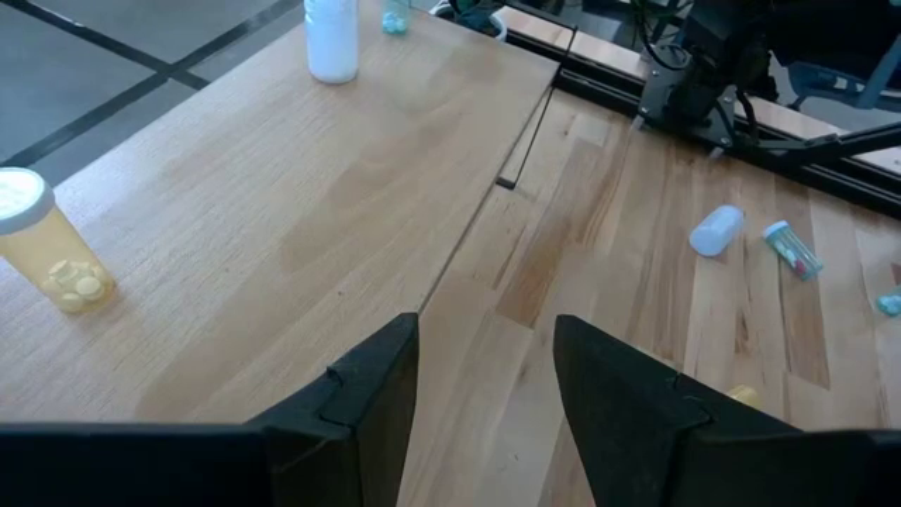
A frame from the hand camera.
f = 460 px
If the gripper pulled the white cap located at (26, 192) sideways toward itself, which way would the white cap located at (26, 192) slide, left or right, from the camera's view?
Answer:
Right
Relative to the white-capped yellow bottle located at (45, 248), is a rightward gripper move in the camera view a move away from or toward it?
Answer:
Away from
